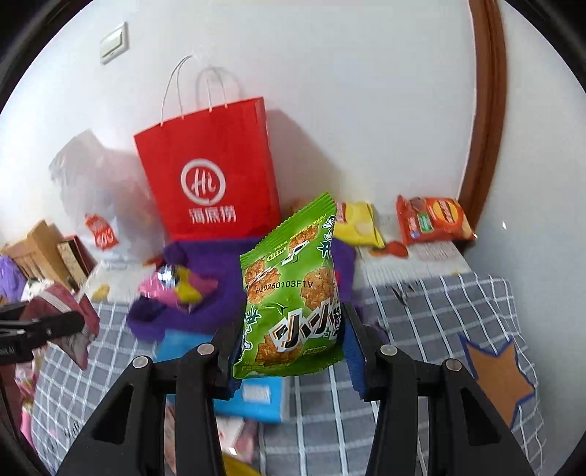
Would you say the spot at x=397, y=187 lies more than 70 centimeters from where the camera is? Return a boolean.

False

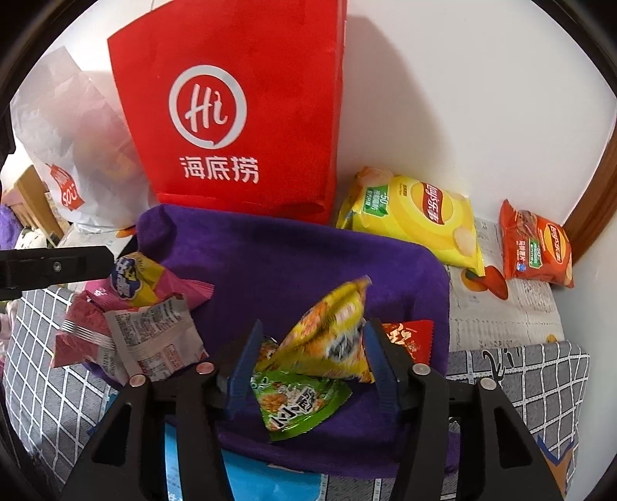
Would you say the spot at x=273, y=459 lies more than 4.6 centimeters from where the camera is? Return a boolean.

True

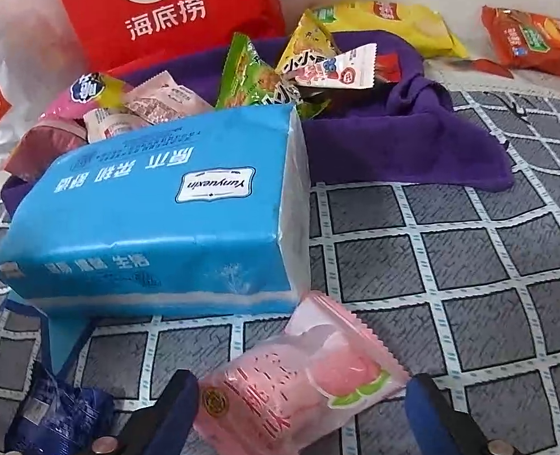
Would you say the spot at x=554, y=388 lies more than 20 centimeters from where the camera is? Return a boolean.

False

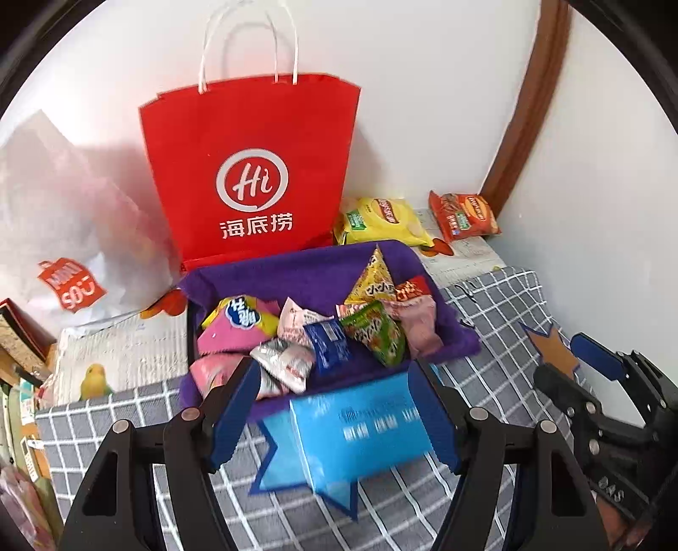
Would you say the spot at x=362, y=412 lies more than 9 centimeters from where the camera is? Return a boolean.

True

